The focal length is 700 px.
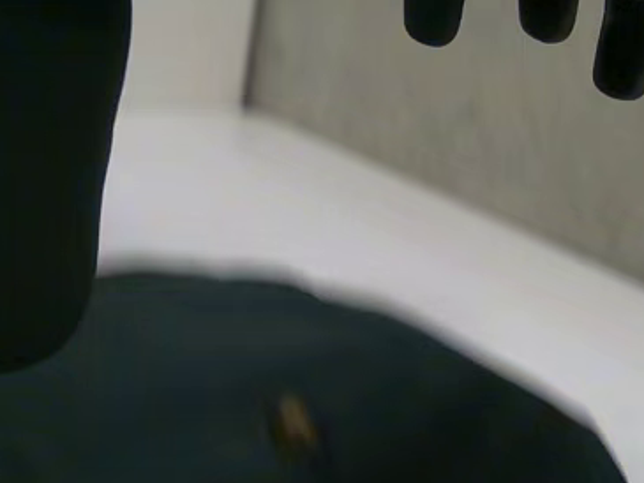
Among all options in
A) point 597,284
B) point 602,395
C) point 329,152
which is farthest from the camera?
point 329,152

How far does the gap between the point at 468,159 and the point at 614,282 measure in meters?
0.218

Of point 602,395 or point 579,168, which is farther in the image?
point 579,168

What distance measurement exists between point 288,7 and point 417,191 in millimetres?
320

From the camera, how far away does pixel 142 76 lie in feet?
3.023

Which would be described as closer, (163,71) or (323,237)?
(323,237)

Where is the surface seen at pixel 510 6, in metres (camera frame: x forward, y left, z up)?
(0.700, -0.191, 0.239)

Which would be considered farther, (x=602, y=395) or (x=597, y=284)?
(x=597, y=284)

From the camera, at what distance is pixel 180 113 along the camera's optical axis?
931mm

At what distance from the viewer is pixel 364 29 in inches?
33.26

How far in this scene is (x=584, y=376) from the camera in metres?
0.477

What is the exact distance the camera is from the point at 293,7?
3.026 ft

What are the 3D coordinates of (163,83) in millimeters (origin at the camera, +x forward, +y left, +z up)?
(937, 200, 201)

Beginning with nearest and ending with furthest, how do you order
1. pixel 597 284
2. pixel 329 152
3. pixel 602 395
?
1. pixel 602 395
2. pixel 597 284
3. pixel 329 152

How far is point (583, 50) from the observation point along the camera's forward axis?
0.651m

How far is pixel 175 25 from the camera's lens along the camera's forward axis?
3.004 feet

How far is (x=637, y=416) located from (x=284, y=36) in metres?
0.686

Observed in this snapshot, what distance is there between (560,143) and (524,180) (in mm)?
55

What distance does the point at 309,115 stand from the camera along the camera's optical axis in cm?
92.7

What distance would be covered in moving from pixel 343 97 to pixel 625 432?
0.578 metres

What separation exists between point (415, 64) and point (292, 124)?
0.705 feet

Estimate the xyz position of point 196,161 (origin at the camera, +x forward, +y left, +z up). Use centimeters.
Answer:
(79.8, 13.6, 8.8)

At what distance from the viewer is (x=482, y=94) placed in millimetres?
739
